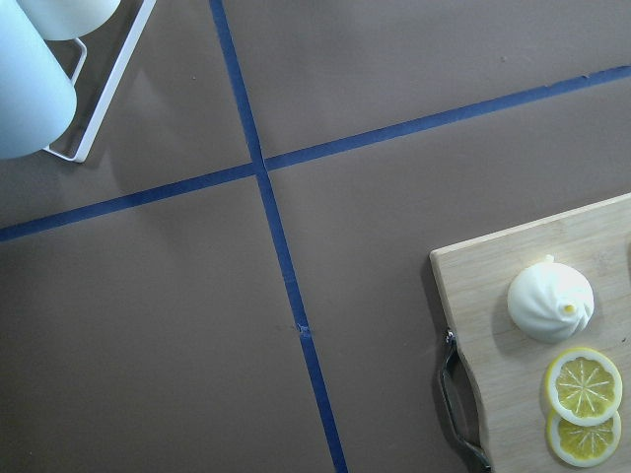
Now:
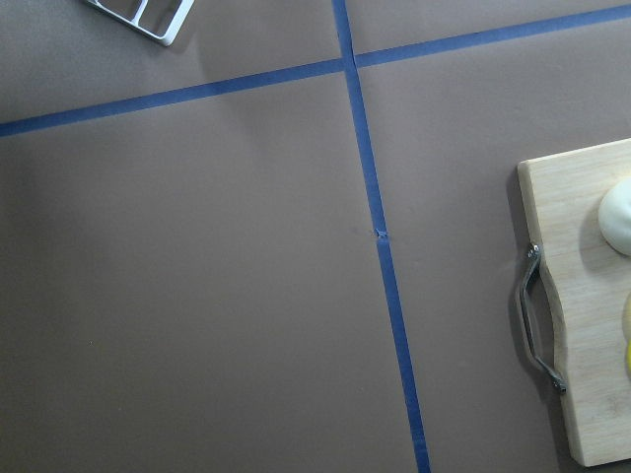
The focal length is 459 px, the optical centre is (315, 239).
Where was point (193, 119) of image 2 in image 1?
[112, 232]
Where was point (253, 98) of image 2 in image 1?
[169, 207]
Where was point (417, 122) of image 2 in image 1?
[330, 219]
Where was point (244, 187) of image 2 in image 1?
[166, 294]
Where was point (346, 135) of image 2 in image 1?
[262, 236]
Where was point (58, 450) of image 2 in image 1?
out of view
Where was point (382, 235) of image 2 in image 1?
[304, 329]
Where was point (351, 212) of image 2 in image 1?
[272, 310]
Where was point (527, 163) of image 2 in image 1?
[437, 254]
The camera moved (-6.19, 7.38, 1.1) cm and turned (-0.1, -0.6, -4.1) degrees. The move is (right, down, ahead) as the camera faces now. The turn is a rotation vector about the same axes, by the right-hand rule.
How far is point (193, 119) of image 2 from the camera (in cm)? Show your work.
In image 1: (112, 232)
Lens distortion: small
Corrected for the turn = (112, 232) rotated by (0.1, 0.6, 4.1) degrees = (119, 217)
Shift in y = 217 - 119 = 98 px
Pixels from centre = 217 - 239 = -22 px
Depth = (focal length · move down - pixels from centre · move ahead) / shift = (459 · 7.38 - (-22) · 1.1) / 98 = (3387.42 - (-24.2)) / 98 = 3411.62 / 98 = 34.8 cm
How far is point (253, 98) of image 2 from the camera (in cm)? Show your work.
In image 1: (169, 207)
Lens distortion: small
Corrected for the turn = (169, 207) rotated by (0.1, 0.6, 4.1) degrees = (177, 196)
Shift in y = 196 - 98 = 98 px
Pixels from centre = 196 - 239 = -43 px
Depth = (focal length · move down - pixels from centre · move ahead) / shift = (459 · 7.38 - (-43) · 1.1) / 98 = (3387.42 - (-47.3)) / 98 = 3434.72 / 98 = 35.0 cm
